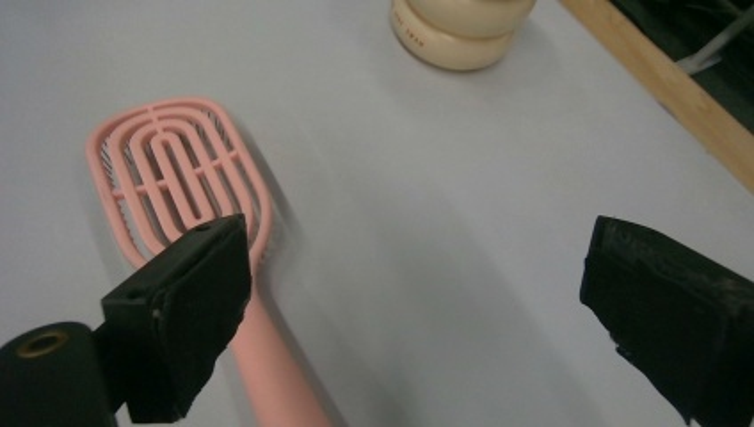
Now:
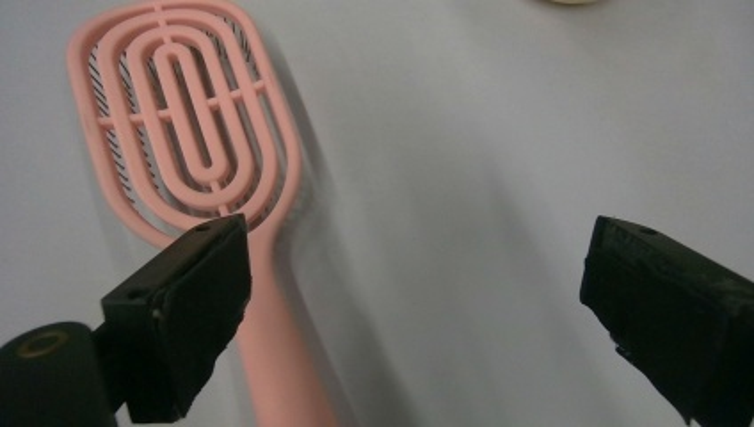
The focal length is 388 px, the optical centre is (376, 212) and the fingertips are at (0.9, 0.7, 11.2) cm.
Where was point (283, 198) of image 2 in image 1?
[260, 235]
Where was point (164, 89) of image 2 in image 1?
[160, 165]
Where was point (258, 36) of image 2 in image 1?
[229, 119]
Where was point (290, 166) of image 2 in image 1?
[263, 211]
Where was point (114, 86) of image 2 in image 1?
[122, 167]
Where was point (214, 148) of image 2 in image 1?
[202, 204]
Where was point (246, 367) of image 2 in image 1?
[244, 375]
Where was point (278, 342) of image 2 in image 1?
[269, 351]
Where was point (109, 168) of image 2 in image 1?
[122, 227]
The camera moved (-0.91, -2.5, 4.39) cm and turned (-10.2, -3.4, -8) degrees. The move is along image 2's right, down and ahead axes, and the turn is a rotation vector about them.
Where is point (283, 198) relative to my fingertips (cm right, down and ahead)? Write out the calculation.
In image 1: (260, 235)
Lens distortion: small
Corrected for the turn = (260, 235) rotated by (10.2, 3.4, 8) degrees = (287, 151)
Shift in y = 151 - 198 = -47 px
Pixels from centre = 151 - 212 = -61 px
Depth = (focal length × move down - pixels from centre × move ahead) / shift = (388 × (-2.5) - (-61) × 4.39) / (-47) = (-970 - (-267.79)) / (-47) = -702.21 / (-47) = 14.9 cm
Right of the camera = (x - centre x) × depth / focal length = (283 - 376) × 14.9 / 388 = -3.6 cm
Down from the camera = (y - centre y) × depth / focal length = (198 - 212) × 14.9 / 388 = -0.5 cm
Offset = (right, down, depth) - fingertips = (-3.6, -0.5, 14.9) - (0.9, 0.7, 11.2) = (-4.5, -1.2, 3.7) cm
Is that point where the fingertips would close? no
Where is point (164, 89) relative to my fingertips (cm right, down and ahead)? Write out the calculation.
In image 1: (160, 165)
Lens distortion: small
Corrected for the turn = (160, 165) rotated by (10.2, 3.4, 8) degrees = (194, 66)
Shift in x = 194 - 164 = 30 px
Pixels from centre = 194 - 376 = -182 px
Depth = (focal length × move right - pixels from centre × move ahead) / shift = (388 × (-0.91) - (-182) × 4.39) / 30 = (-353.08 - (-798.98)) / 30 = 445.9 / 30 = 14.9 cm
Right of the camera = (x - centre x) × depth / focal length = (164 - 376) × 14.9 / 388 = -8.1 cm
Down from the camera = (y - centre y) × depth / focal length = (89 - 212) × 14.9 / 388 = -4.7 cm
Offset = (right, down, depth) - fingertips = (-8.1, -4.7, 14.9) - (0.9, 0.7, 11.2) = (-9.0, -5.4, 3.7) cm
Is that point where the fingertips would close? no
